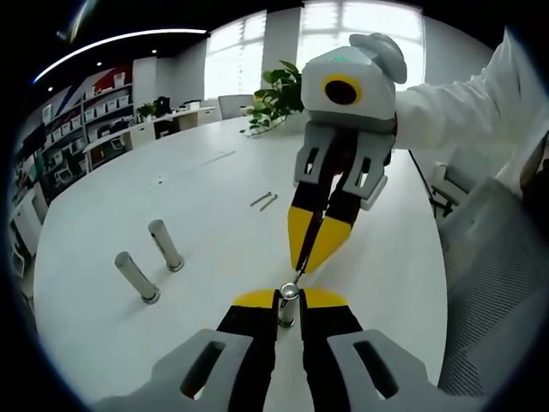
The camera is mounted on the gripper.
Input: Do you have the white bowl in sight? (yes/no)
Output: No.
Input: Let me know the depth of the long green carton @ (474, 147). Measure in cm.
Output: I'd need a view that shows the long green carton, and this one doesn't.
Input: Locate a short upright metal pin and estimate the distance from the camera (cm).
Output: (289, 307), 12.0 centimetres
